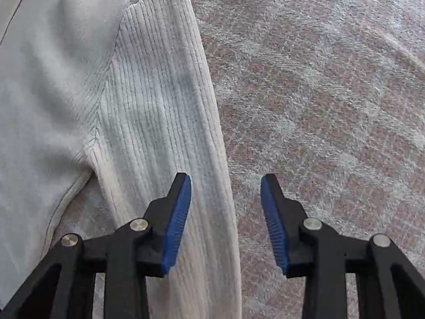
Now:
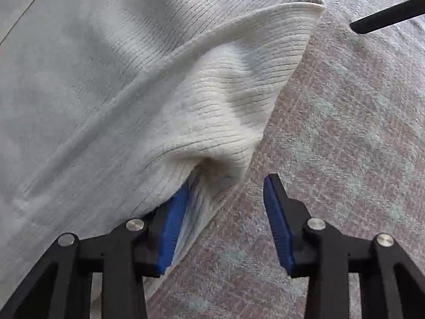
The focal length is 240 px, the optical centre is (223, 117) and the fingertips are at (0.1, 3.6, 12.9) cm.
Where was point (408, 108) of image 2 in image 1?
[295, 51]
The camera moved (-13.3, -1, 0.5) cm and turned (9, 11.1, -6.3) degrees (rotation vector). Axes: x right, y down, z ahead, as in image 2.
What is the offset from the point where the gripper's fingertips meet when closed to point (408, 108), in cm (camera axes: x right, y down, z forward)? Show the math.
In image 1: (295, 51)
Lens distortion: too large to triangulate
Depth by eye: about 15.7 cm
Right of the camera: about 15.4 cm
Down from the camera: about -0.7 cm
From the fingertips = (right, down, depth) - fingertips = (15.4, -0.7, 15.7) - (0.1, 3.6, 12.9) = (15.3, -4.3, 2.8) cm
Between the fingers? no
